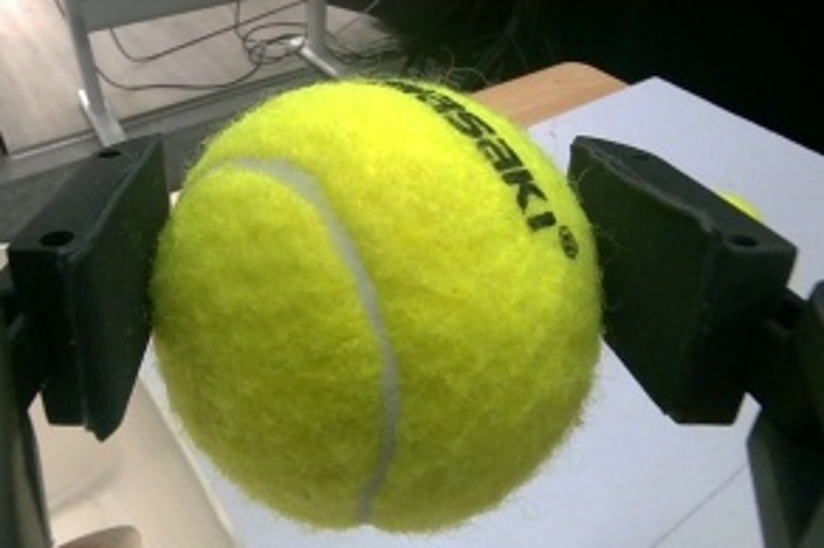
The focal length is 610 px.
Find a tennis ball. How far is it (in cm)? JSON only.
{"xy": [379, 295], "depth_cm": 7.9}
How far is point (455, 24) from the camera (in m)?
1.888
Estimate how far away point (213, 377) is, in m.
0.088
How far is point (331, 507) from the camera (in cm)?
8.9
